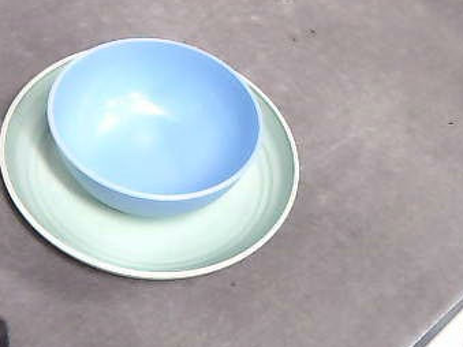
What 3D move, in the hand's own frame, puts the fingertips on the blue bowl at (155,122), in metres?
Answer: 0.063 left, 0.047 down and 0.334 forward
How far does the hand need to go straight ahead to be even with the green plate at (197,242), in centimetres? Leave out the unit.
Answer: 26.2
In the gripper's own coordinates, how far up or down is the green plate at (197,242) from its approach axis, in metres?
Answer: 0.109 down
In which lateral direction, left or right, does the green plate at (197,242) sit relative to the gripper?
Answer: left
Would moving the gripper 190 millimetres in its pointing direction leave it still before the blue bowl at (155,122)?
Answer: Yep
